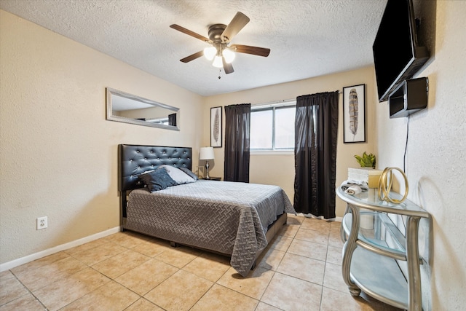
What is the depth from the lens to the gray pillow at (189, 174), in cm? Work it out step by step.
Edges: (179, 167), (197, 180)
Real span across the line of sight ≈ 42.4 cm
Span in the image = sqrt((197 - 179)^2 + (180 - 167)^2) = 22 px
Focal length ≈ 190 px
Distance = focal length * real span / span in the image = 190 * 42.4 / 22 = 366.2 cm
